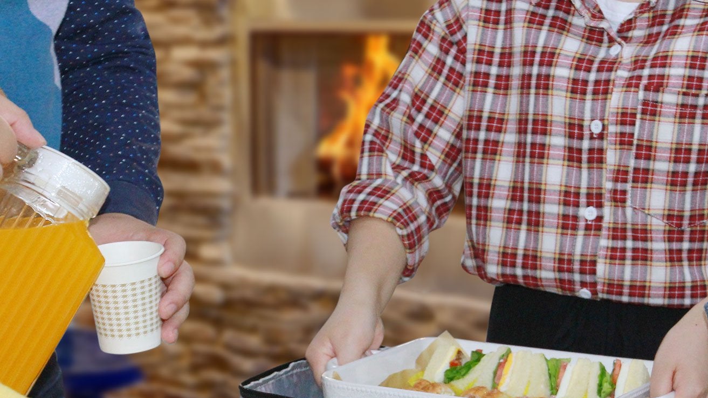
How far does the paper cup located at (x=128, y=297) extend at its longest (feet)?
0.3 feet
Give me the depth of the paper cup located at (x=128, y=297). Answer in feet.
4.6 feet
